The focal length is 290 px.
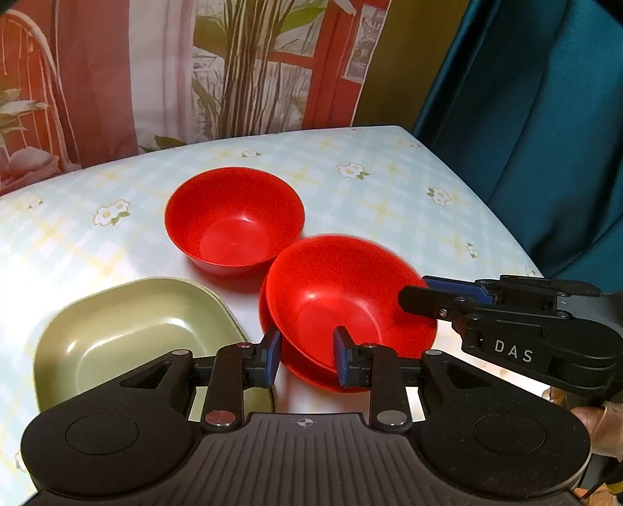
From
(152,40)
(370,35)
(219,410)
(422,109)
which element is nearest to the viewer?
(219,410)

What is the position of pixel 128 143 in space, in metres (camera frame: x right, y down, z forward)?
(-0.263, -0.175, 0.352)

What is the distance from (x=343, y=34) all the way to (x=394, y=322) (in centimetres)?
39.9

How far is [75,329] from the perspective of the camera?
5.49 inches

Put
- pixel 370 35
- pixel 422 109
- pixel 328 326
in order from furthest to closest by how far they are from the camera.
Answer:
pixel 422 109 > pixel 370 35 > pixel 328 326

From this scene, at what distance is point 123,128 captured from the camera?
33.0cm

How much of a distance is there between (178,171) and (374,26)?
356 millimetres

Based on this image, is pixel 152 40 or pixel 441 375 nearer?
pixel 441 375

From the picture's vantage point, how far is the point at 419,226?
314 millimetres

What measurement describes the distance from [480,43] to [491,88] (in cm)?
16.3

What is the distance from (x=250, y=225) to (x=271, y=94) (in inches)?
9.72

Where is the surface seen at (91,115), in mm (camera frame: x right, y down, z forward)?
(-296, -202, 285)

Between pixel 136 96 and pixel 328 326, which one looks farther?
pixel 136 96

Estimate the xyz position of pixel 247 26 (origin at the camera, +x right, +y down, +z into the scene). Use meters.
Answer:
(-0.074, -0.302, 0.280)

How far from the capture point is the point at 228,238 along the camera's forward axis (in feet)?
0.809

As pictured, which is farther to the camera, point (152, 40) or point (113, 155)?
point (113, 155)

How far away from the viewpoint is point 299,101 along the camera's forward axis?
404mm

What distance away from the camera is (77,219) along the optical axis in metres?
0.228

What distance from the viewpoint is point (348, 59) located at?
370mm

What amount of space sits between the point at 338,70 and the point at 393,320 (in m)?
0.389

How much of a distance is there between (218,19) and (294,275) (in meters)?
0.336

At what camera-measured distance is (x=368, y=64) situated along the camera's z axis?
388 millimetres

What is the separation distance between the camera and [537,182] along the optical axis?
0.299m
